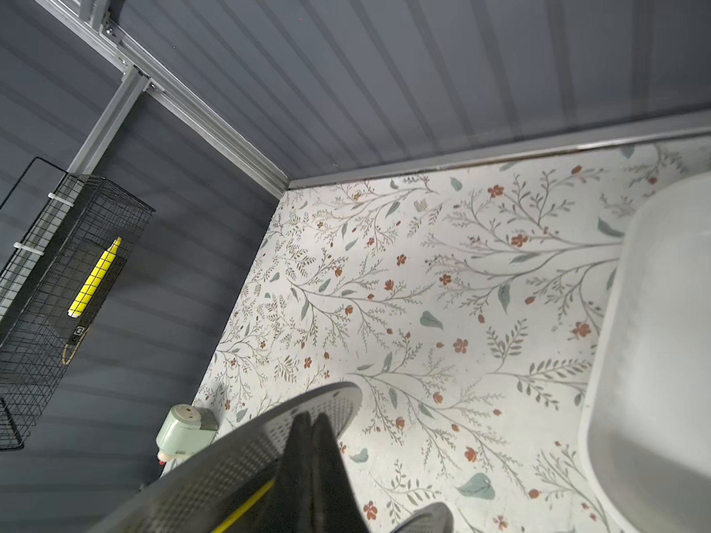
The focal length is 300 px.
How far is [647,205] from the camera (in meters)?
0.266

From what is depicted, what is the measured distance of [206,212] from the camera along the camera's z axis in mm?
654

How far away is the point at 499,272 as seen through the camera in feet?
1.226

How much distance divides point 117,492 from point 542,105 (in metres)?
0.976

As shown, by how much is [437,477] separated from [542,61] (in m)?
0.425

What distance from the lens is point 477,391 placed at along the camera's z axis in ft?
1.109

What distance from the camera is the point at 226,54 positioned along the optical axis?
0.459 meters

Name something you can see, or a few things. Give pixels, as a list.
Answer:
- flange (225, 460)
- wire (247, 507)

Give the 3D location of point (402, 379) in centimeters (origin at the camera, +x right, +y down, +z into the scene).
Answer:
(5.4, 13.1, 38.6)

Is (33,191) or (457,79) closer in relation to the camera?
(457,79)

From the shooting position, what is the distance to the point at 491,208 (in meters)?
0.411

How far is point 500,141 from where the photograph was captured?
1.521 feet

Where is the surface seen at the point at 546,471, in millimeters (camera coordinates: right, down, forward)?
(160, 164, 287)

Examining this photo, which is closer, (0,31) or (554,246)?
(554,246)

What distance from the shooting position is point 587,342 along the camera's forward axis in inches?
12.05

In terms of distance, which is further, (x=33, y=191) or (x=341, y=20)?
(x=33, y=191)

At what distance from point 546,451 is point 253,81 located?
23.97 inches

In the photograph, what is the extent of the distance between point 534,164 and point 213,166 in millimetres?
615
